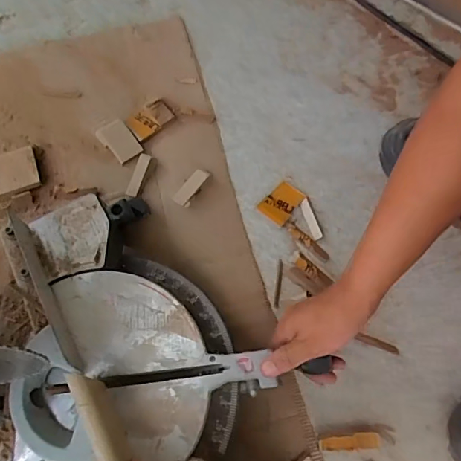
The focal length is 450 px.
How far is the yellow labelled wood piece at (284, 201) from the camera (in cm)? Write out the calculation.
Opposite edges: (293, 185), (268, 218)
Actual size ≈ 6.0 cm
Size in the image = √((293 - 268)² + (218 - 185)²) = 41 px
Depth = focal length · actual size / size in the image = 450 · 6.0 / 41 = 65.9 cm
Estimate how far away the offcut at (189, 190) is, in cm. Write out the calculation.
Opposite edges: (204, 170), (179, 205)
Actual size ≈ 6.3 cm
Size in the image = √((204 - 179)² + (205 - 170)²) = 43 px
Depth = focal length · actual size / size in the image = 450 · 6.3 / 43 = 65.9 cm
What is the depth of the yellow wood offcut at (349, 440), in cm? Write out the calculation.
Opposite edges: (318, 445), (380, 438)
Actual size ≈ 7.4 cm
Size in the image = √((380 - 318)² + (445 - 438)²) = 62 px
Depth = focal length · actual size / size in the image = 450 · 7.4 / 62 = 53.7 cm
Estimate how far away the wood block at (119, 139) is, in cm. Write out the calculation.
Opposite edges: (106, 124), (133, 158)
Actual size ≈ 6.7 cm
Size in the image = √((133 - 106)² + (158 - 124)²) = 43 px
Depth = focal length · actual size / size in the image = 450 · 6.7 / 43 = 70.1 cm
